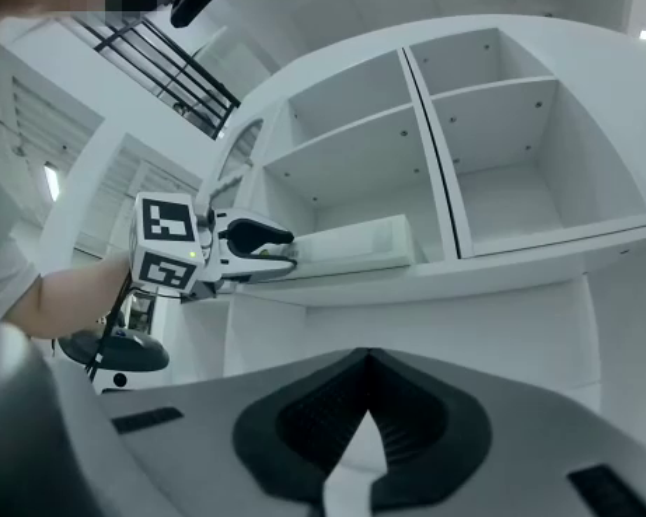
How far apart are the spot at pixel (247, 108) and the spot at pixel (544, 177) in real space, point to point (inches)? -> Around 92.2 in, point to point.
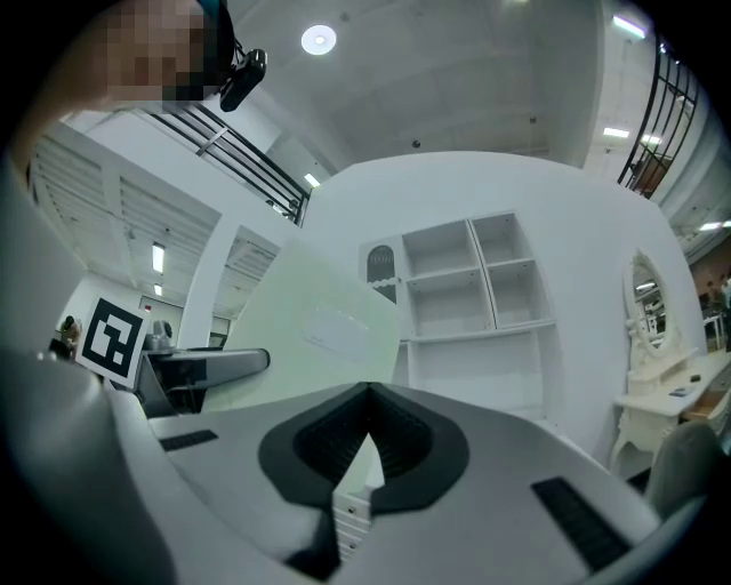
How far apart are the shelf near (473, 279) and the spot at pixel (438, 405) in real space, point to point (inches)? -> Around 38.5 in, point to point.
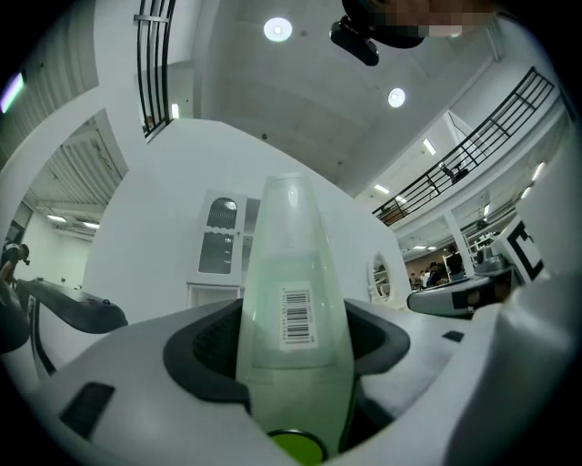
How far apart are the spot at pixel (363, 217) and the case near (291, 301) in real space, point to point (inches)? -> Around 88.6 in, point to point.
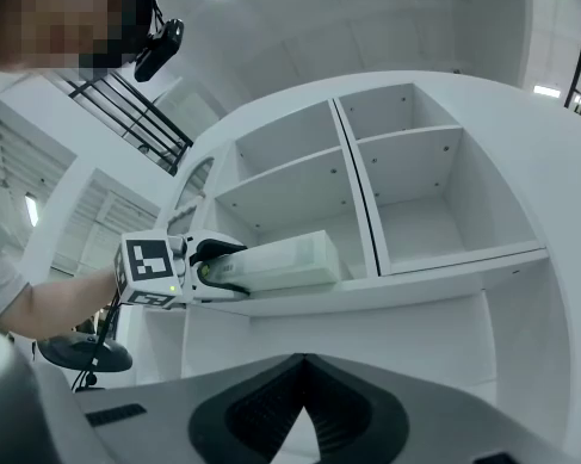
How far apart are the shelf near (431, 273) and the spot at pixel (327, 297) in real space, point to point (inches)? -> Around 6.4 in, point to point.
